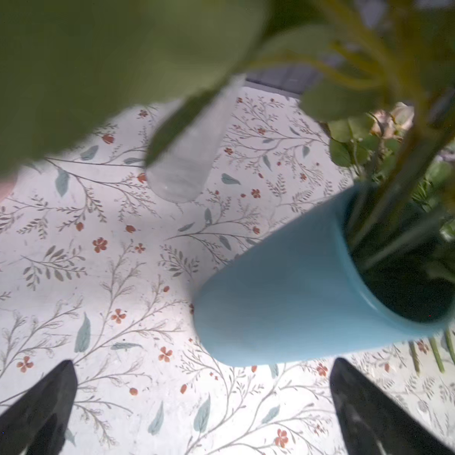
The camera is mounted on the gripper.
- left or right from the fingertips to the blue vase seen at x=289, y=305: right
- end effector approach offset of the blue vase seen at x=289, y=305: 5 cm
